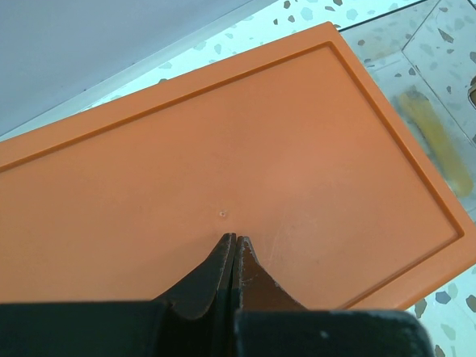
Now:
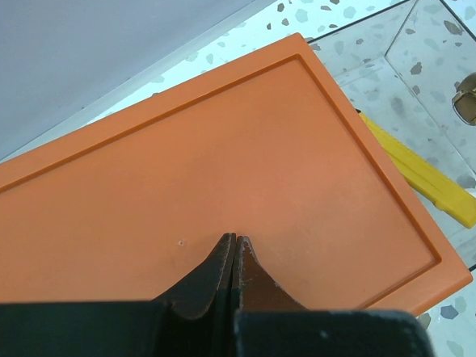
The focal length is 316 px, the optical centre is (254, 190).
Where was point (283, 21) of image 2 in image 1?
[289, 17]
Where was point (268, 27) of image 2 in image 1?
[275, 23]
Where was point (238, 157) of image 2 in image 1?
[276, 134]
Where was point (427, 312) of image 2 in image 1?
[424, 298]
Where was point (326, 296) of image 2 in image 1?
[362, 266]
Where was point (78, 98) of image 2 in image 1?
[82, 80]
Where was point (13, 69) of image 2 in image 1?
[20, 43]
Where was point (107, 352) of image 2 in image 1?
on the gripper
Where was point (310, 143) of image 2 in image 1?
[343, 124]
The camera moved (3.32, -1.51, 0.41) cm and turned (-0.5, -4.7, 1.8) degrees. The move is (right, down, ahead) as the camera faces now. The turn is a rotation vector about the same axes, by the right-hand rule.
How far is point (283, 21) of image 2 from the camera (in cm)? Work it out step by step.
Same point in image 1: (289, 17)
Lens distortion: small
Without the rotation = (289, 17) rotated by (0.5, 4.7, -1.8) degrees = (310, 10)
Parallax in x = 310 - 283 = 27 px
Pixels from centre = 310 - 254 = 56 px
Depth = (focal length × move right - pixels from centre × move ahead) / parallax = (316 × 3.32 - 56 × 0.41) / 27 = (1049.12 - 22.96) / 27 = 1026.16 / 27 = 38.0 cm
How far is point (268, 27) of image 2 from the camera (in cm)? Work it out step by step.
Same point in image 1: (275, 23)
Lens distortion: small
Without the rotation = (275, 23) rotated by (0.5, 4.7, -1.8) degrees = (296, 17)
Parallax in x = 296 - 268 = 28 px
Pixels from centre = 296 - 254 = 42 px
Depth = (focal length × move right - pixels from centre × move ahead) / parallax = (316 × 3.32 - 42 × 0.41) / 28 = (1049.12 - 17.22) / 28 = 1031.9 / 28 = 36.9 cm
